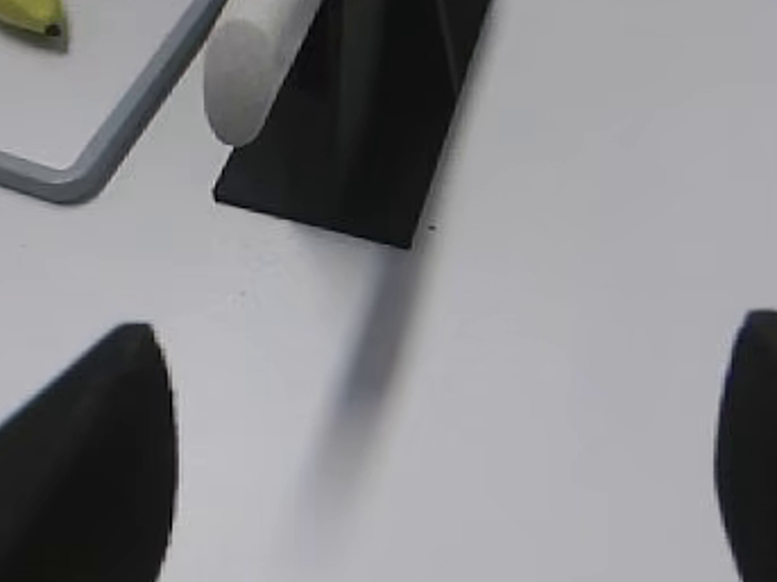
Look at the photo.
In this wrist-cam shot, is the stand at (x=361, y=103) on the left or the right side of the fingers? Answer: left
What's the remaining forward stroke to the stand at (x=361, y=103)? Answer: approx. 0.283 m
